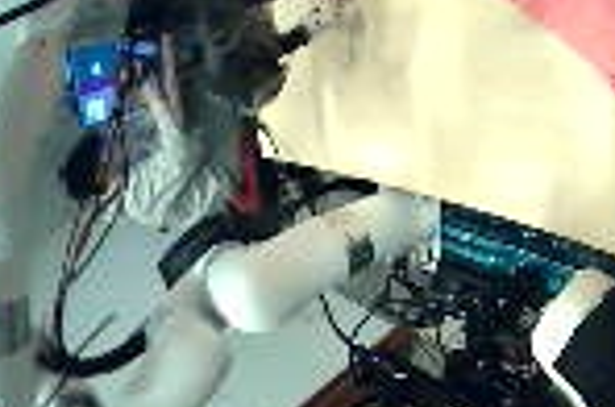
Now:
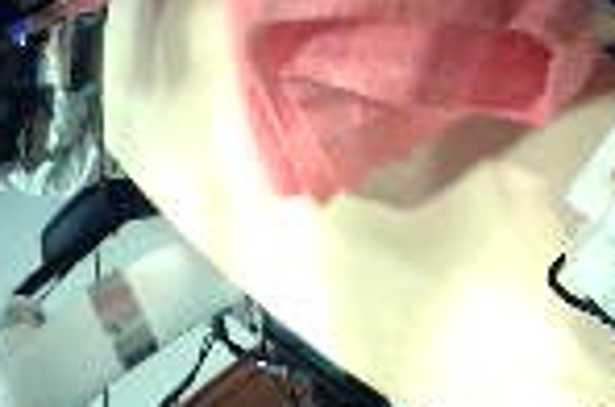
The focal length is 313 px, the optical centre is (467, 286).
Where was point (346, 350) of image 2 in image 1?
[541, 207]
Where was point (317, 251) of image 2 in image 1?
[528, 143]
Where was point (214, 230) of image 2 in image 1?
[430, 162]
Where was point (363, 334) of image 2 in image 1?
[556, 187]
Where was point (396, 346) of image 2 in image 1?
[578, 187]
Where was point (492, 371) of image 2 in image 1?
out of view
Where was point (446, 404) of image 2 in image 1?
[609, 219]
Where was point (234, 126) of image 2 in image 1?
[464, 88]
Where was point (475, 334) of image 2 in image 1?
out of view
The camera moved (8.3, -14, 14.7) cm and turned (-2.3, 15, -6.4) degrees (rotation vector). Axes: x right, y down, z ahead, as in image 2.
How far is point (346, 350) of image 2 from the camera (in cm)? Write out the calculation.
Same point in image 1: (541, 207)
Lens distortion: small
Without the rotation = (541, 207) rotated by (2.3, -15, 6.4) degrees = (467, 200)
Disparity in y = 200 - 350 = -150 px
Pixels from centre = 200 - 286 = -86 px
Depth = (focal length * move down - pixels from centre * move ahead) / disparity = (313 * (-14) - (-86) * 14.7) / (-150) = (-4382 - (-1264.2)) / (-150) = -3117.8 / (-150) = 20.8 cm
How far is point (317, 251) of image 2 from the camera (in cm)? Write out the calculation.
Same point in image 1: (528, 143)
Lens distortion: too large to triangulate
Depth: about 16.4 cm
